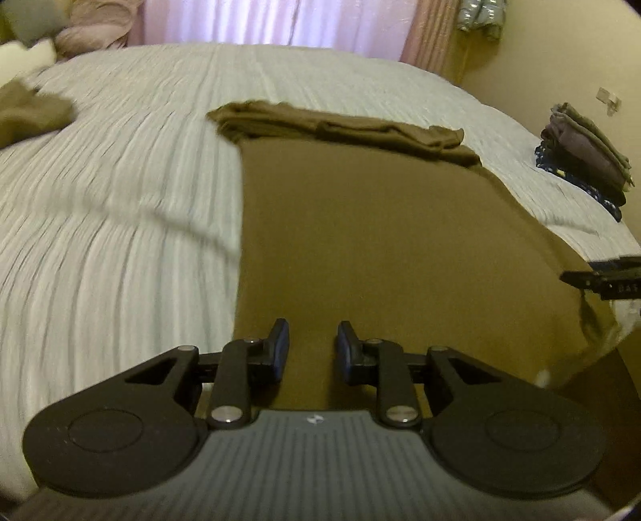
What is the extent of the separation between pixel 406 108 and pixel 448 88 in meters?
0.700

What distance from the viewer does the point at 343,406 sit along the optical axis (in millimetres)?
120

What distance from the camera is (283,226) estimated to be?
19.8 centimetres

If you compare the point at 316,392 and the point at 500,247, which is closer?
the point at 316,392

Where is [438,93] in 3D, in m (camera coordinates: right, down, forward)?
(0.442, -0.591, 0.898)

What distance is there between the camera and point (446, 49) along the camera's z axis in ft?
5.460

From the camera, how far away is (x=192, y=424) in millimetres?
55

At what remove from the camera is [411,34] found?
1.580m

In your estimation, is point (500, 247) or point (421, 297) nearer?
point (421, 297)

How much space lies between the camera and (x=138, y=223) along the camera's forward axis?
18.7cm

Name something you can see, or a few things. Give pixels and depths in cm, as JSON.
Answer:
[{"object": "bed", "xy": [119, 224], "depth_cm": 18.4}]

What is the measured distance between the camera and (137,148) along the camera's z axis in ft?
0.793

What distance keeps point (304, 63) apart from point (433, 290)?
909 millimetres

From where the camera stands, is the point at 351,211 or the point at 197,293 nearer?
the point at 197,293

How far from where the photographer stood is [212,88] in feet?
1.616

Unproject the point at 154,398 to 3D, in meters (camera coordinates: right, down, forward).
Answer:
(-0.041, 0.036, 0.061)

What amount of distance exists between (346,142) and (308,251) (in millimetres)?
195
